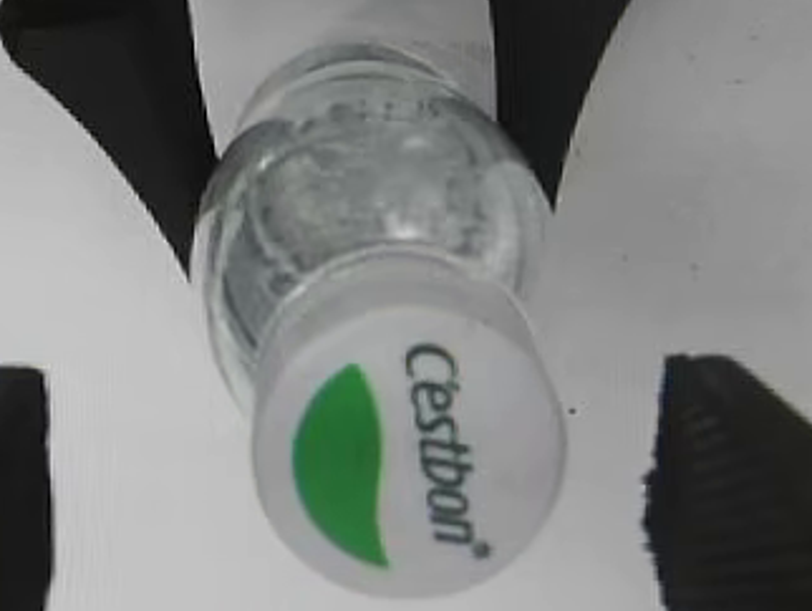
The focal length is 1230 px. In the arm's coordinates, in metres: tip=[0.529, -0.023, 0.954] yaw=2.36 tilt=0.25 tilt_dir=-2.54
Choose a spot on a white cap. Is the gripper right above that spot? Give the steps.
White cap: at (409, 450)
Going straight down, the gripper lands at: (360, 454)
Gap right in the image ≈ 0.005 m
Gap up in the image ≈ -0.001 m
Image right, in the arm's axes = (cos(yaw), sin(yaw)) = (cos(2.36), sin(2.36)) = (-0.710, 0.704)
Image up, in the arm's axes = (-sin(yaw), cos(yaw)) = (-0.704, -0.710)
Move = gap right × image right + gap up × image up = 0.005 × (-0.710, 0.704) + (-0.001) × (-0.704, -0.710) = (-0.003, 0.004) m
New position = tip + move = (0.529, -0.023) + (-0.003, 0.004) = (0.526, -0.019) m
Length of the move = √((-0.003)² + 0.004²) = 0.005 m
Lined up (within 0.02 m)? 0.005 < 0.02, so yes
